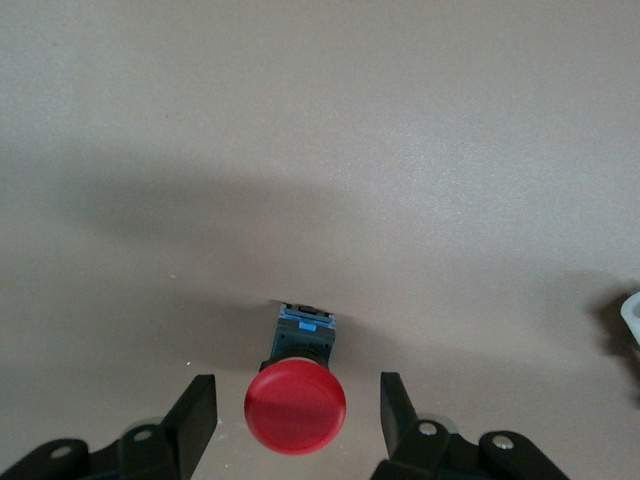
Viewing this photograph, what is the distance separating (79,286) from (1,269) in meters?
0.04

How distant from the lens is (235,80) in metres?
0.20

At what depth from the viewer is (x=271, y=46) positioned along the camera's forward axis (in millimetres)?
193

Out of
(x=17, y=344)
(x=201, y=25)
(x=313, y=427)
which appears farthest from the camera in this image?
(x=17, y=344)

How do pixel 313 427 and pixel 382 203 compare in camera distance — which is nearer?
pixel 313 427

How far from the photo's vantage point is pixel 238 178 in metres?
0.20

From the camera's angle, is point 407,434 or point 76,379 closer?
point 407,434

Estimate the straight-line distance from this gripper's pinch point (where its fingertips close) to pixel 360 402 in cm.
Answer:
7.5

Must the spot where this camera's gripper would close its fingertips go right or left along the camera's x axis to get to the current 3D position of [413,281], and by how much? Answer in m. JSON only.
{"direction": "right", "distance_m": 0.060}

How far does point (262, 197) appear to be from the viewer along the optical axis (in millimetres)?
205

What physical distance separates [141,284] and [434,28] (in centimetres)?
20.4

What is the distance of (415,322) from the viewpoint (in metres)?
0.22

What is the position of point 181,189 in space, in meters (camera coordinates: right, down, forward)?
(-0.074, -0.029, 0.203)

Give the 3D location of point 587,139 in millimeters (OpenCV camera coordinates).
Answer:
(141, -56, 205)

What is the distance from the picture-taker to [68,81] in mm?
193

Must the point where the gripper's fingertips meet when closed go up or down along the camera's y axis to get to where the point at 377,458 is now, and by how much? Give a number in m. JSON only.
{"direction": "down", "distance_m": 0.066}

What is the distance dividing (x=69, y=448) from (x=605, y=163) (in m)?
0.26

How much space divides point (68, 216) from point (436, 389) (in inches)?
8.86

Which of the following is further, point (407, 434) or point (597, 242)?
point (597, 242)

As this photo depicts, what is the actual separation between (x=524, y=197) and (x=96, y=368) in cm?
25.5

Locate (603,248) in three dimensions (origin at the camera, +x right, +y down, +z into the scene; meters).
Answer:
(0.157, 0.002, 0.214)

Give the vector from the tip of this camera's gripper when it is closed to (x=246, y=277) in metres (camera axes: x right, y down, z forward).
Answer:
(-0.031, -0.044, 0.047)

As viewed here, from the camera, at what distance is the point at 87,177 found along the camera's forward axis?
20.0 centimetres

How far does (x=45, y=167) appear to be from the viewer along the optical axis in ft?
0.65

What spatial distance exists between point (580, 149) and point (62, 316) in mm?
295

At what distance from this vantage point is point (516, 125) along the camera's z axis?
203 millimetres

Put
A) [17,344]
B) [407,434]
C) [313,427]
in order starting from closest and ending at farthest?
[407,434] < [313,427] < [17,344]
